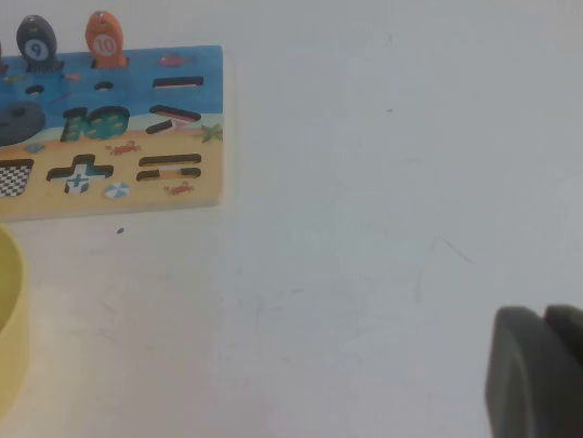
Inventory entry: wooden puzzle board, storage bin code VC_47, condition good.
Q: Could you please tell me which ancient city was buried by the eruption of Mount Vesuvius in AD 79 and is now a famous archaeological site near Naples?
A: The city was Pompeii, although nearby Herculaneum was buried as well.
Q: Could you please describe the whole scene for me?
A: A colourful beach-themed puzzle board with slots and numbered pieces lies on a plain white surface at the upper left. Part of a yellow object with a curved edge shows at the left, and a dark gripper part is visible at the lower right. Most of the surface is empty apart from a few small marks.
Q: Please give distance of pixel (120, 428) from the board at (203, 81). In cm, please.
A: 26.5 centimetres
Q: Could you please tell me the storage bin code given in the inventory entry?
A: The storage bin code is VC_47.
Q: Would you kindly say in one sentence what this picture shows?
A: It shows a sea-and-beach-themed puzzle board on a mostly empty white surface, with part of a yellow object at the left and a dark gripper part at the lower right.
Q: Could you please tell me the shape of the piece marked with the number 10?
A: Roughly oval
